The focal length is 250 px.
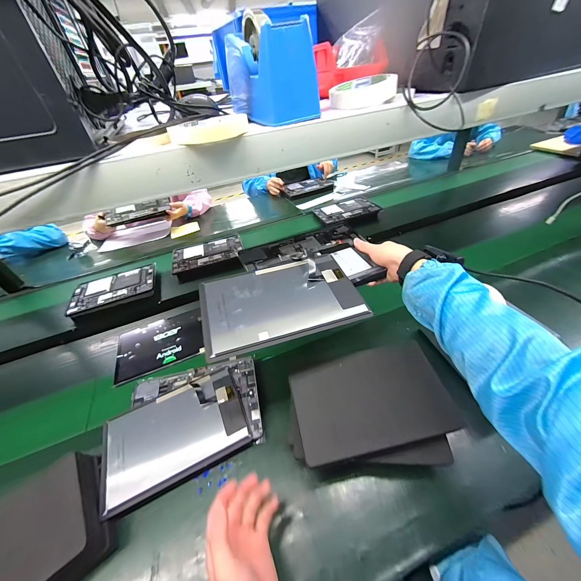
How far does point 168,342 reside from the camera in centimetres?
66.6

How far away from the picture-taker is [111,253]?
1.143 m

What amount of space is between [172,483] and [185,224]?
100.4 centimetres

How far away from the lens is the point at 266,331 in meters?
0.370

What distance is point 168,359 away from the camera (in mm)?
622

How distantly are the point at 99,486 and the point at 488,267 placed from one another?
161.5 cm

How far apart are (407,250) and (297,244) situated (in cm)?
21.1

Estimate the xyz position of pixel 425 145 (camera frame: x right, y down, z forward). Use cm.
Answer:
(82.1, -88.4, 154.2)

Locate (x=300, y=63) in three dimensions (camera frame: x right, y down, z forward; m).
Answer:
(0.011, -0.261, 0.292)

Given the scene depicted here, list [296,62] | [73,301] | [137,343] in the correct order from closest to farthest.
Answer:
[296,62] → [137,343] → [73,301]

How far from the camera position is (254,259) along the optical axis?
49.2cm

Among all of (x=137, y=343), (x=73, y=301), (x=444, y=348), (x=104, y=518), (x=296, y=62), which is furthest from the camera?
(x=73, y=301)

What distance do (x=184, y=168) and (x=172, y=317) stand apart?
21.04 inches

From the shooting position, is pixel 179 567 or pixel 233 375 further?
pixel 233 375

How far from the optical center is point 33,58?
0.721 ft

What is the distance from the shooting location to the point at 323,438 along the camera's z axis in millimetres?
387

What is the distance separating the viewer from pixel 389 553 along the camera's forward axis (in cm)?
36.1

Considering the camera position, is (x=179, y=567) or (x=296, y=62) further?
(x=179, y=567)

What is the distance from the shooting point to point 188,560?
376 millimetres

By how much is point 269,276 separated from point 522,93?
39.75 inches

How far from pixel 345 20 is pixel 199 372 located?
30.67 inches

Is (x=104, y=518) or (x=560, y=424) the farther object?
(x=104, y=518)

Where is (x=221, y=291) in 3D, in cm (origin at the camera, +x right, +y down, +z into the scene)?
(-11.6, 0.1, 42.4)
